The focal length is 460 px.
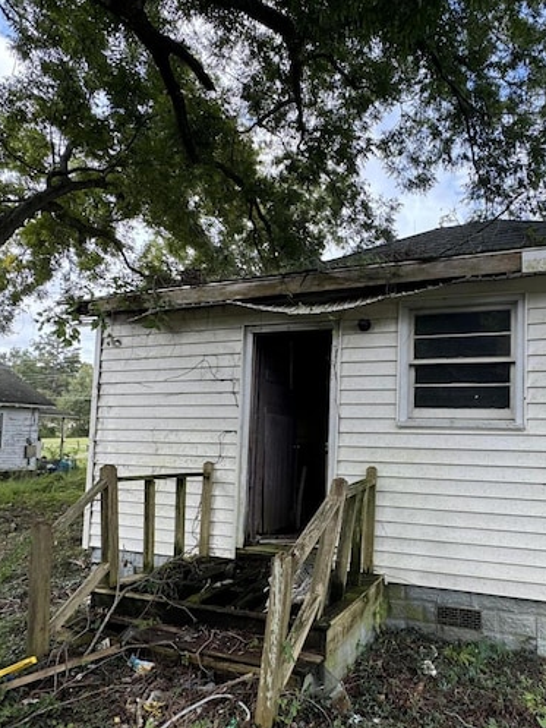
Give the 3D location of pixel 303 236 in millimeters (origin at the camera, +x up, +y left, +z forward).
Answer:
(2202, -656, 8646)

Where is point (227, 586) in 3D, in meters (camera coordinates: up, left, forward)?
(-1.90, 0.35, 3.84)

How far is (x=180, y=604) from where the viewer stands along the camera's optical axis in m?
3.40

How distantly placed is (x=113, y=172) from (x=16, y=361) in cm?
4917

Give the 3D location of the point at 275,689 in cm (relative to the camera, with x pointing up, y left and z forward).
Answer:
(-181, -3, 241)

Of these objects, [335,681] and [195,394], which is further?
[195,394]

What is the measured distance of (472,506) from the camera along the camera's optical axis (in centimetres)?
366

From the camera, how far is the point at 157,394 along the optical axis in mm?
5404

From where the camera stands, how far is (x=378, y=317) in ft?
14.2

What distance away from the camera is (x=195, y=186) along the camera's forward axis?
9.49 metres

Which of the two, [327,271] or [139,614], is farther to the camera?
[327,271]

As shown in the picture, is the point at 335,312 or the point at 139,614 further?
the point at 335,312

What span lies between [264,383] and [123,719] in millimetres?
3207

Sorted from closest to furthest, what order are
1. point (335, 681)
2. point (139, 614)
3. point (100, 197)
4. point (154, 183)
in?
point (335, 681) → point (139, 614) → point (154, 183) → point (100, 197)

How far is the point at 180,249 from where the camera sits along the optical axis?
12190 mm

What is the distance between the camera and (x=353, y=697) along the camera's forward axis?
2851mm

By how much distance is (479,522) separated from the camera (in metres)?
3.60

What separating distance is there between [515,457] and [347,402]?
5.23ft

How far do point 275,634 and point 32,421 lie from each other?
1905cm

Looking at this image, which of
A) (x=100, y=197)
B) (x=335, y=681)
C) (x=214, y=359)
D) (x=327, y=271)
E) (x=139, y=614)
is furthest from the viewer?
(x=100, y=197)

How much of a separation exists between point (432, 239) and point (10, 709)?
22.1 ft

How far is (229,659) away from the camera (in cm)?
293

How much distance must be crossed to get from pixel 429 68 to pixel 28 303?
1301cm
